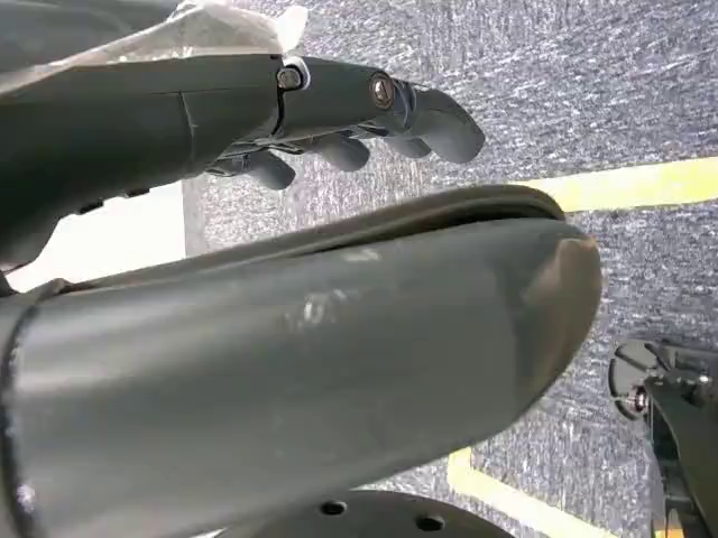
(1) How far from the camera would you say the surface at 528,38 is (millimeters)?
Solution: 709
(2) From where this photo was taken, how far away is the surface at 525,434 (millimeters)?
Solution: 732
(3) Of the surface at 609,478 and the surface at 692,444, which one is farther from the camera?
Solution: surface at 609,478
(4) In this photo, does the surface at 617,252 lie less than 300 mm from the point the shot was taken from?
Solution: no
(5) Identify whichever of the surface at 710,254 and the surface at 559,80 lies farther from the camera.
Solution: surface at 559,80
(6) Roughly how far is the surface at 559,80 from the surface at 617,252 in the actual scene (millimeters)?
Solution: 253
